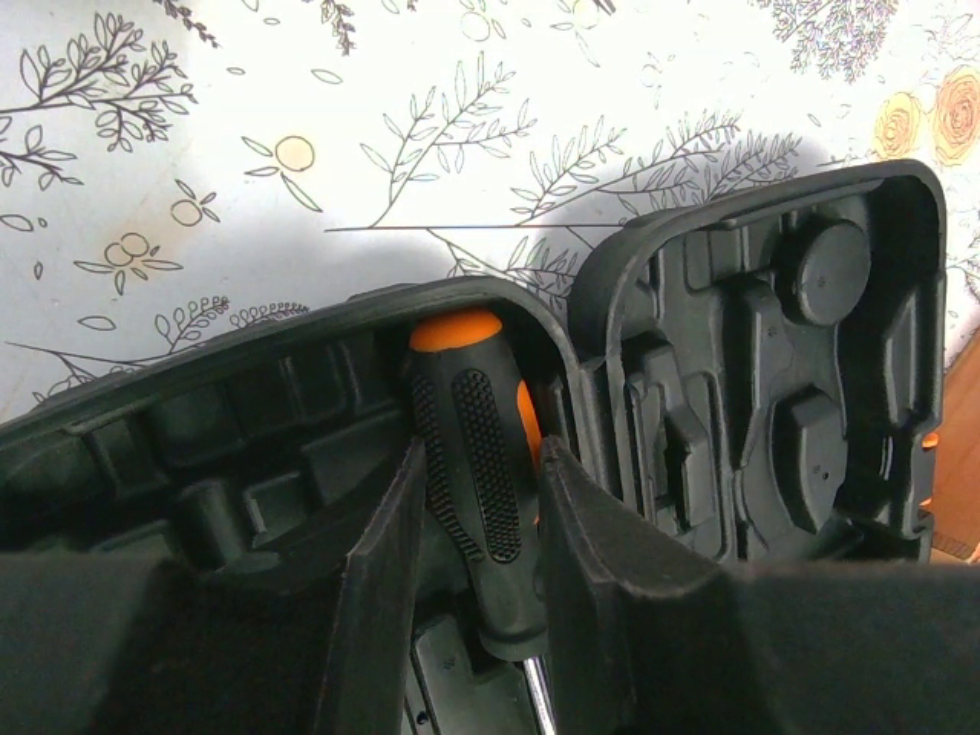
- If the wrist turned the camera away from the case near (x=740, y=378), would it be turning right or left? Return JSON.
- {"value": "left"}
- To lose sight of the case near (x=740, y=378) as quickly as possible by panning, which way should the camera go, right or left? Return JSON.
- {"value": "left"}
